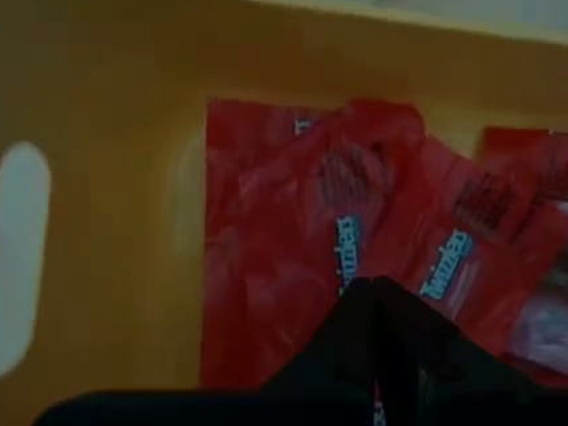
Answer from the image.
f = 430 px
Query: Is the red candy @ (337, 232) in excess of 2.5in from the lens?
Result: yes
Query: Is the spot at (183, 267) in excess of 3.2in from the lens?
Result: yes
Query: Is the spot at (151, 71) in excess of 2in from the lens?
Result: yes
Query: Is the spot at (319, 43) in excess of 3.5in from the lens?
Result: yes
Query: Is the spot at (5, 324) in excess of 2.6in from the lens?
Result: yes
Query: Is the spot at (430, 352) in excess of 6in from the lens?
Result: no
